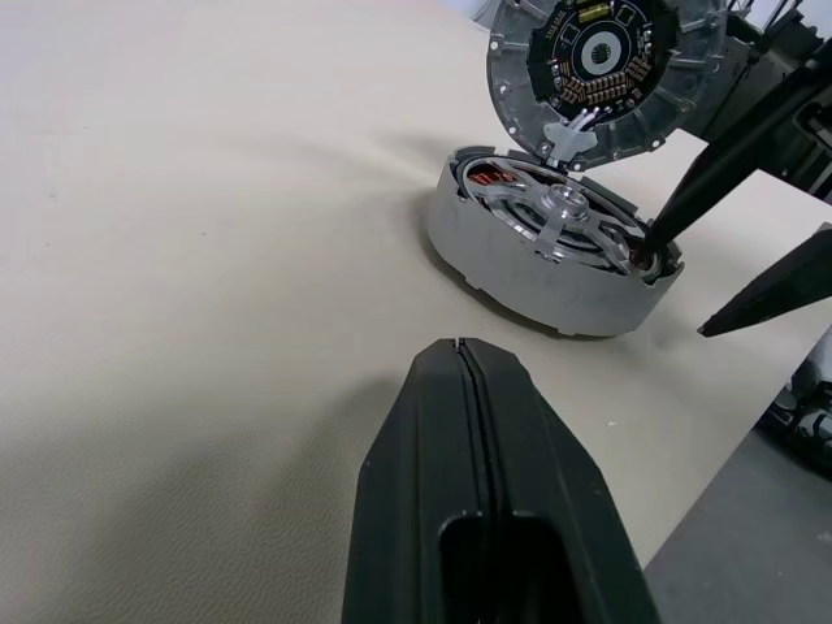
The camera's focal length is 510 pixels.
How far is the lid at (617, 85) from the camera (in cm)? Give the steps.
Physical span ≈ 7.7 cm
Opposite edges: (489, 85), (705, 85)
Apparent span = 705 - 489 = 216 px
Depth = focal length · physical span / apparent span = 510 · 7.7 / 216 = 18.2 cm
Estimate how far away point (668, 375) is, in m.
0.184
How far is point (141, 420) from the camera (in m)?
0.105
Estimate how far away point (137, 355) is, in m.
0.118
